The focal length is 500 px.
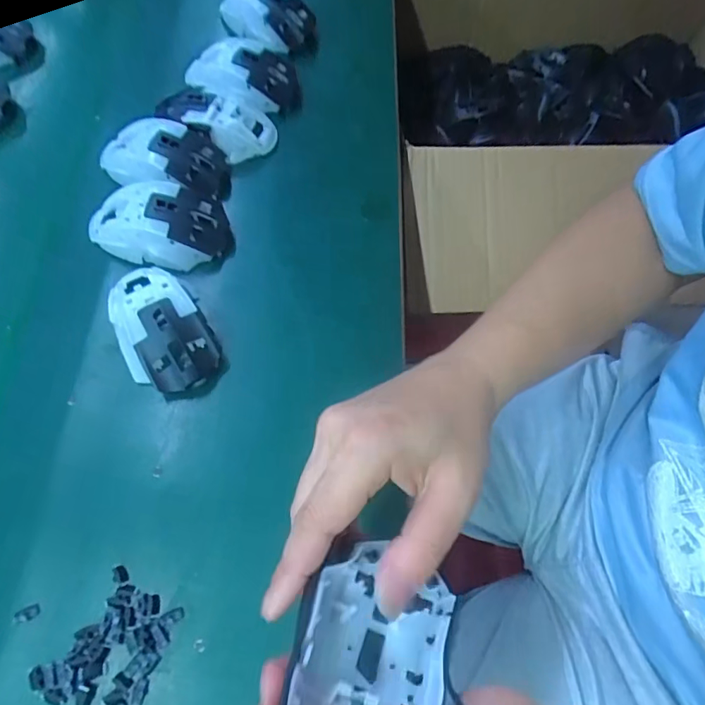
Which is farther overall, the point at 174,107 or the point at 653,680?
the point at 174,107

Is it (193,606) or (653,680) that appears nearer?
(193,606)

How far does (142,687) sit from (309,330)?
0.869 ft

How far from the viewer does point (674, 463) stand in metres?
0.331

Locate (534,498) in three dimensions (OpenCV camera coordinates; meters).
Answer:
(0.163, 0.130, 0.442)

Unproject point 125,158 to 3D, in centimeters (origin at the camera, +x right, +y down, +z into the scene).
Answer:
(-20.9, -17.8, 45.7)

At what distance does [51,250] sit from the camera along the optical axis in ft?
1.531

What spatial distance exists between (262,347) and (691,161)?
31.9 cm

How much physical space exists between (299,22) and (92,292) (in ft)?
1.316

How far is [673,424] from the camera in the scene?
33.8cm

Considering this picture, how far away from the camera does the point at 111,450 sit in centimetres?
36.1

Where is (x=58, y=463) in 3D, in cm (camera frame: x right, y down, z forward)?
(-21.4, 8.1, 36.1)

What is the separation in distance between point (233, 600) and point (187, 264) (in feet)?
0.872

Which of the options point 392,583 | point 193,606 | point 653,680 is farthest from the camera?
point 653,680

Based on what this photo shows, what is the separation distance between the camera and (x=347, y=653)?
0.765 feet

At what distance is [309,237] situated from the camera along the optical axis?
1.468 feet

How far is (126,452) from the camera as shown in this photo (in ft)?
1.182

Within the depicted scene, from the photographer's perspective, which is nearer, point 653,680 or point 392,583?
point 392,583

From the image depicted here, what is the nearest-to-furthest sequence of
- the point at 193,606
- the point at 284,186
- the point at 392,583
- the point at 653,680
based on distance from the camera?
the point at 392,583
the point at 193,606
the point at 653,680
the point at 284,186

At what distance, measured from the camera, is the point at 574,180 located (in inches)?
21.30

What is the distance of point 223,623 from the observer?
0.313m

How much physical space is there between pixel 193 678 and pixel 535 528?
31.0 cm

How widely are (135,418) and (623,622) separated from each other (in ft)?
1.300
